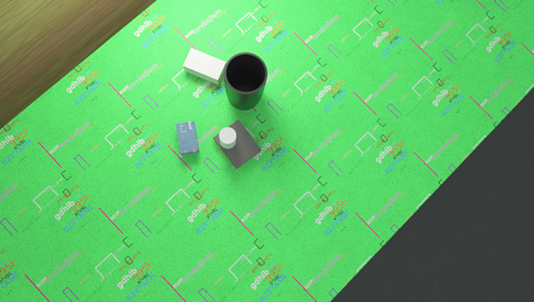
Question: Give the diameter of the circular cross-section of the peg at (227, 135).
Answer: 4 cm

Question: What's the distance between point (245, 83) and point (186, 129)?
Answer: 20 cm

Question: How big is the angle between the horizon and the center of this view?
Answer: 80°

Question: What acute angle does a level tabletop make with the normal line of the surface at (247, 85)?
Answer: 90°

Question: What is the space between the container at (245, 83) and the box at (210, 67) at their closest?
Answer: 2 cm

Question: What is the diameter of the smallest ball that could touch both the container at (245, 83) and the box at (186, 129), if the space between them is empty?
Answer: 10 cm

